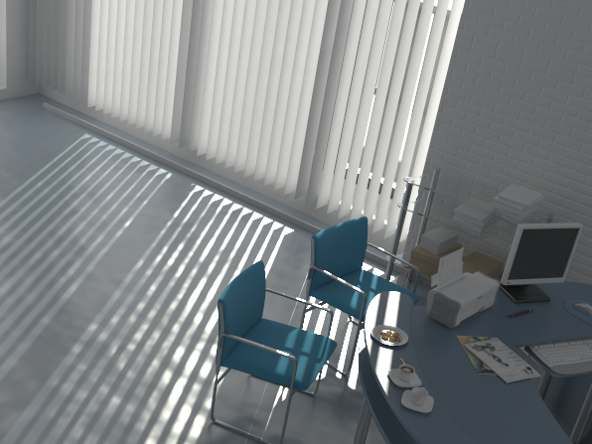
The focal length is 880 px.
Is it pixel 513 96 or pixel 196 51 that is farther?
pixel 196 51

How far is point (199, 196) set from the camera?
6.87m

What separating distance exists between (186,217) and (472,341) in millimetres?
3007

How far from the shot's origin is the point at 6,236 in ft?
19.0

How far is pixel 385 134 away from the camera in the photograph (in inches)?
243

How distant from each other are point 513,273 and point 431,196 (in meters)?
1.49

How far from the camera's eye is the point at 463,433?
3.16 metres

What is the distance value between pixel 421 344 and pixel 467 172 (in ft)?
6.79

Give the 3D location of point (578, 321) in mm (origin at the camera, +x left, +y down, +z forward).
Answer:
(-1400, 493, 4376)

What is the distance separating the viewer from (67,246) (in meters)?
5.81

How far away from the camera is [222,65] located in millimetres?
6852

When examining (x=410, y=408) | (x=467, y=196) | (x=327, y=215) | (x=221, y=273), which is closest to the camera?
(x=410, y=408)

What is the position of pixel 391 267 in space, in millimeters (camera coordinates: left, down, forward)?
(-625, 300, 5755)

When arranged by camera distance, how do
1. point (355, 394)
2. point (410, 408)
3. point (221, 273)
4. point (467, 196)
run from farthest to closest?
point (221, 273) > point (467, 196) > point (355, 394) > point (410, 408)

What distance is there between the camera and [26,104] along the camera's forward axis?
810 centimetres

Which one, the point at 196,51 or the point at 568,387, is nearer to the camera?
the point at 568,387

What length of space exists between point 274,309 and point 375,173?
136cm

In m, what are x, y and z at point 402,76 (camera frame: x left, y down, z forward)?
(-0.72, -0.97, 6.04)

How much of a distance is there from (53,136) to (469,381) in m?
4.91

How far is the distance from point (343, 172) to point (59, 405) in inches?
116

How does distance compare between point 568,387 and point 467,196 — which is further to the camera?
point 467,196

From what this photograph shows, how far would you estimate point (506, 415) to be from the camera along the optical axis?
3549mm

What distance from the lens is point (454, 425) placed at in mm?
3197
